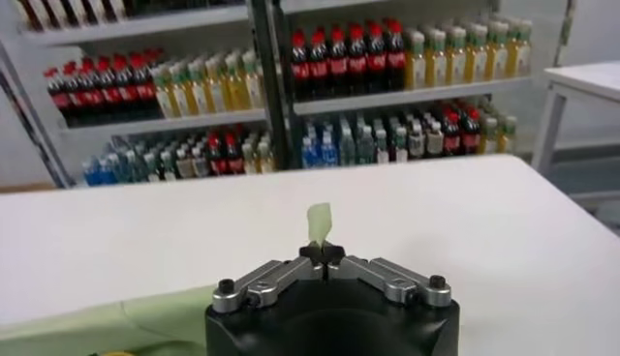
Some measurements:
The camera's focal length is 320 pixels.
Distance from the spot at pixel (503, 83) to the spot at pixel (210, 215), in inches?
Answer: 45.6 in.
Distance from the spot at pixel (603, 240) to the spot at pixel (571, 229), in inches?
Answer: 1.1 in.
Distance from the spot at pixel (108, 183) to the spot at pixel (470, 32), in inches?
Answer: 62.3 in.
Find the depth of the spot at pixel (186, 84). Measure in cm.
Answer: 124.5 cm.
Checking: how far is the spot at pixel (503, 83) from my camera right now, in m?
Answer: 1.161 m.
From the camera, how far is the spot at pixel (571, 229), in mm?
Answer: 374 mm.
